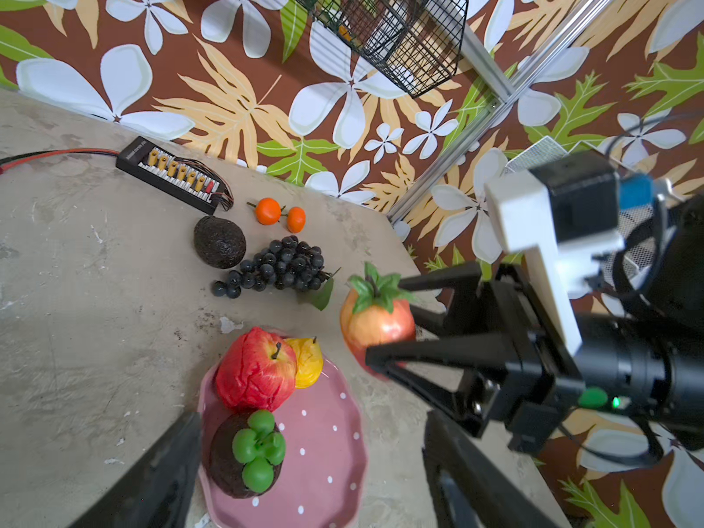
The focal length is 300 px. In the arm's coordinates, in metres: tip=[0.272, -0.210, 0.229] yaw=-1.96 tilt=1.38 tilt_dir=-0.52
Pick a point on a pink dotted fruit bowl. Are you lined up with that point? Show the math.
Pink dotted fruit bowl: pixel (317, 438)
Spot straight below the gripper: below the picture
Error right in the picture ≈ 0.141 m
Error up in the picture ≈ 0.089 m
Picture right, in the arm's axes = (cos(yaw), sin(yaw)) = (cos(-1.96), sin(-1.96)) = (-0.379, -0.925)
Picture up, in the arm's axes = (-sin(yaw), cos(yaw)) = (0.925, -0.379)
Move = error right × picture right + error up × picture up = 0.141 × (-0.379, -0.925) + 0.089 × (0.925, -0.379) = (0.029, -0.164) m
Goal = tip + move = (0.272, -0.210) + (0.029, -0.164) = (0.301, -0.374) m
Length of the move = √(0.029² + (-0.164)²) = 0.167 m
Lined up (within 0.02 m)? 0.167 ≥ 0.02, so no
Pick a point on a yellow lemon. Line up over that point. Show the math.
Yellow lemon: pixel (306, 361)
Spot straight below the gripper: below the picture
Error right in the picture ≈ 0.095 m
Error up in the picture ≈ 0.136 m
Picture right, in the arm's axes = (cos(yaw), sin(yaw)) = (cos(-1.96), sin(-1.96)) = (-0.379, -0.925)
Picture up, in the arm's axes = (-sin(yaw), cos(yaw)) = (0.925, -0.379)
Move = error right × picture right + error up × picture up = 0.095 × (-0.379, -0.925) + 0.136 × (0.925, -0.379) = (0.090, -0.139) m
Goal = tip + move = (0.272, -0.210) + (0.090, -0.139) = (0.362, -0.349) m
Length of the move = √(0.090² + (-0.139)²) = 0.166 m
Lined up to begin with (within 0.02 m)? 0.166 ≥ 0.02, so no
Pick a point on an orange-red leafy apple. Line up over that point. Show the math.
Orange-red leafy apple: pixel (376, 320)
Spot straight below the gripper: below the picture
Error right in the picture ≈ 0.062 m
Error up in the picture ≈ 0.082 m
Picture right, in the arm's axes = (cos(yaw), sin(yaw)) = (cos(-1.96), sin(-1.96)) = (-0.379, -0.925)
Picture up, in the arm's axes = (-sin(yaw), cos(yaw)) = (0.925, -0.379)
Move = error right × picture right + error up × picture up = 0.062 × (-0.379, -0.925) + 0.082 × (0.925, -0.379) = (0.052, -0.088) m
Goal = tip + move = (0.272, -0.210) + (0.052, -0.088) = (0.324, -0.298) m
Length of the move = √(0.052² + (-0.088)²) = 0.102 m
Lined up to begin with (within 0.02 m)? 0.102 ≥ 0.02, so no
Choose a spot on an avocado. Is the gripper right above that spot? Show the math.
Avocado: pixel (219, 243)
Spot straight below the gripper: below the picture
Error right in the picture ≈ -0.029 m
Error up in the picture ≈ 0.245 m
Picture right, in the arm's axes = (cos(yaw), sin(yaw)) = (cos(-1.96), sin(-1.96)) = (-0.379, -0.925)
Picture up, in the arm's axes = (-sin(yaw), cos(yaw)) = (0.925, -0.379)
Move = error right × picture right + error up × picture up = -0.029 × (-0.379, -0.925) + 0.245 × (0.925, -0.379) = (0.238, -0.066) m
Goal = tip + move = (0.272, -0.210) + (0.238, -0.066) = (0.510, -0.276) m
Length of the move = √(0.238² + (-0.066)²) = 0.247 m
Lined up (within 0.02 m)? 0.247 ≥ 0.02, so no
